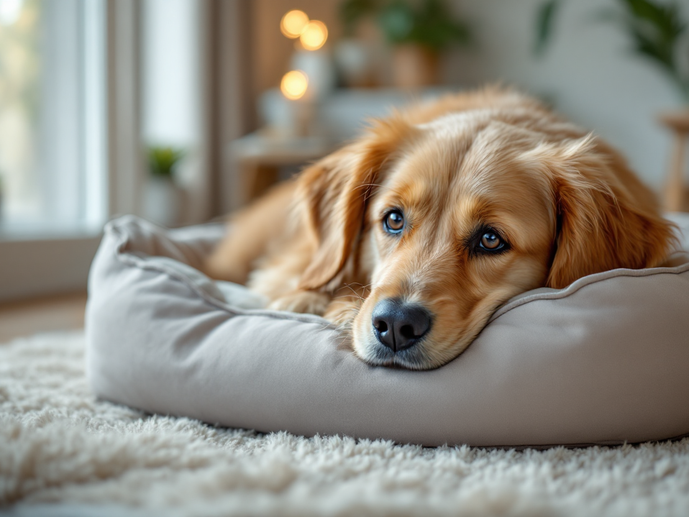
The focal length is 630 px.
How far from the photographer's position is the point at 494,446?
4.06ft

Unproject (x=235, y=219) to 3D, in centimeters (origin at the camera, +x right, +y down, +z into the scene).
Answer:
(-47, -17, 277)

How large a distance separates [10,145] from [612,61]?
4543 mm

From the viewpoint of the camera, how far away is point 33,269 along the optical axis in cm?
345

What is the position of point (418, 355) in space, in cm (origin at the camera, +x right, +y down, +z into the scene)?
(15, 20, 128)

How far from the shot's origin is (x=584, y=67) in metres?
5.31

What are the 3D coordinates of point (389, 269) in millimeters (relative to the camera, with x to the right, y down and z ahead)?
(106, 25, 1475)

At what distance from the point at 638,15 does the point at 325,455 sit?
184 inches

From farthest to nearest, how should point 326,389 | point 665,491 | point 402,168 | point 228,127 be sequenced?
point 228,127 > point 402,168 > point 326,389 > point 665,491

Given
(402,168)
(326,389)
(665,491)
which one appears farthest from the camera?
(402,168)

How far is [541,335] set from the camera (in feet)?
4.07

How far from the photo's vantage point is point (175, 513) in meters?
0.89

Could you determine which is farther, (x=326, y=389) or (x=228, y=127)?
(x=228, y=127)

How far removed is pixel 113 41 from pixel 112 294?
9.17 feet

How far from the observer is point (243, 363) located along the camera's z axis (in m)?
1.38

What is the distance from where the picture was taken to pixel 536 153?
5.15 feet

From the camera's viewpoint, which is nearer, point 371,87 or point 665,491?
point 665,491

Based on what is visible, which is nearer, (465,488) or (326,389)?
(465,488)

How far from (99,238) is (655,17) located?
4.16m

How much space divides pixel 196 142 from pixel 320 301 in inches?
139

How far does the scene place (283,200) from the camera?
8.12 feet

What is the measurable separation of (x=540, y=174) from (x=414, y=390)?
2.11 feet

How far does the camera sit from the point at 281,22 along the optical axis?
18.6 feet
